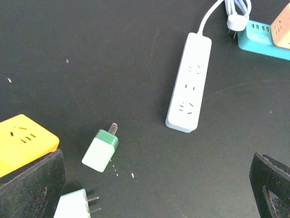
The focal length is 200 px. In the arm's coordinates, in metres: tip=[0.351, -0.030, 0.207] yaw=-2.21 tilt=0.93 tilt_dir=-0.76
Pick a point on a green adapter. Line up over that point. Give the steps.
Green adapter: pixel (100, 149)
Spot straight below the gripper: (135, 187)
Gap right in the image ≈ -0.047 m
Gap up in the image ≈ 0.038 m
Image right, in the arm's axes = (cos(yaw), sin(yaw)) = (cos(-2.21), sin(-2.21)) = (-0.597, -0.803)
Image up, in the arm's axes = (-sin(yaw), cos(yaw)) = (0.803, -0.597)
Move = gap right × image right + gap up × image up = -0.047 × (-0.597, -0.803) + 0.038 × (0.803, -0.597) = (0.059, 0.015) m
New position = tip + move = (0.351, -0.030) + (0.059, 0.015) = (0.410, -0.015) m
Distance to move = √(0.059² + 0.015²) = 0.061 m
Lined up already (within 0.02 m)? 0.061 ≥ 0.02, so no
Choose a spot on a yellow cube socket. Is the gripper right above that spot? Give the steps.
Yellow cube socket: pixel (19, 142)
Spot straight below the gripper: (135, 187)
Gap right in the image ≈ -0.125 m
Gap up in the image ≈ 0.036 m
Image right, in the arm's axes = (cos(yaw), sin(yaw)) = (cos(-2.21), sin(-2.21)) = (-0.597, -0.803)
Image up, in the arm's axes = (-sin(yaw), cos(yaw)) = (0.803, -0.597)
Move = gap right × image right + gap up × image up = -0.125 × (-0.597, -0.803) + 0.036 × (0.803, -0.597) = (0.104, 0.079) m
New position = tip + move = (0.351, -0.030) + (0.104, 0.079) = (0.455, 0.049) m
Distance to move = √(0.104² + 0.079²) = 0.131 m
Lined up (within 0.02 m)? 0.131 ≥ 0.02, so no
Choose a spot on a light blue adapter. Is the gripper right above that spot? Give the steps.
Light blue adapter: pixel (74, 208)
Spot straight below the gripper: (135, 187)
Gap right in the image ≈ -0.069 m
Gap up in the image ≈ -0.024 m
Image right, in the arm's axes = (cos(yaw), sin(yaw)) = (cos(-2.21), sin(-2.21)) = (-0.597, -0.803)
Image up, in the arm's axes = (-sin(yaw), cos(yaw)) = (0.803, -0.597)
Move = gap right × image right + gap up × image up = -0.069 × (-0.597, -0.803) + (-0.024) × (0.803, -0.597) = (0.022, 0.070) m
New position = tip + move = (0.351, -0.030) + (0.022, 0.070) = (0.373, 0.040) m
Distance to move = √(0.022² + 0.070²) = 0.073 m
Lined up (within 0.02 m)? 0.073 ≥ 0.02, so no
